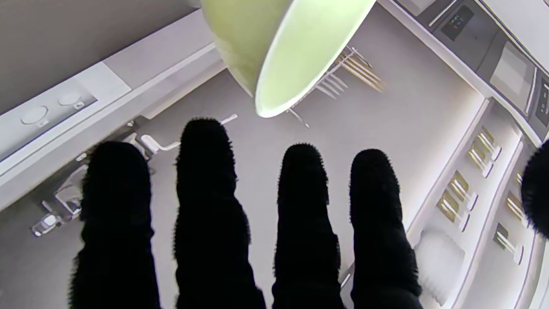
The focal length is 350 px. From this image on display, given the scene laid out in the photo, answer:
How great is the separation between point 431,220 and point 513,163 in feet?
0.945

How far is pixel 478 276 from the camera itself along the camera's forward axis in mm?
578

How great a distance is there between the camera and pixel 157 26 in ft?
1.704

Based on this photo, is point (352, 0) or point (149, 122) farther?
point (149, 122)

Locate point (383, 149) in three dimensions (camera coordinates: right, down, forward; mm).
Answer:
(183, -9, 587)

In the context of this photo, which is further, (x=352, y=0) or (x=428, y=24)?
(x=428, y=24)

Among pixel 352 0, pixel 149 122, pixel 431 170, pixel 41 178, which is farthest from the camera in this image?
pixel 431 170

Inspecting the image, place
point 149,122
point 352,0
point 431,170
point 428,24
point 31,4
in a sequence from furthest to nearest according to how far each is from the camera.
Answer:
point 428,24
point 431,170
point 149,122
point 31,4
point 352,0

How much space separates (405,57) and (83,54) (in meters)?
0.564

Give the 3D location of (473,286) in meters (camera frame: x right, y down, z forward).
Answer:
(0.325, 0.215, 0.567)

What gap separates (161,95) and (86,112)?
0.095 m

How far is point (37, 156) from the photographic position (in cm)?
41.4

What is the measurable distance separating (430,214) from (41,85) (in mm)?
588

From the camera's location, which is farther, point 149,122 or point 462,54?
point 462,54

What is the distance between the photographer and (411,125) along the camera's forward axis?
0.634 metres

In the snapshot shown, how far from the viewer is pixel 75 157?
42.7 centimetres

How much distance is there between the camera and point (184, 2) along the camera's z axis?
0.518 m

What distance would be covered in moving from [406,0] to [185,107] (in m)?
0.572

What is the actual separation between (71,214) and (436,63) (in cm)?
70.9

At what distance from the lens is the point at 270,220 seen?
1.540 feet

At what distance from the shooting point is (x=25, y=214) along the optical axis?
15.53 inches

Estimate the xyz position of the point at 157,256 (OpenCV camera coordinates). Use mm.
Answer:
(-137, 120, 418)

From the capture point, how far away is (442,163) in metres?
0.631
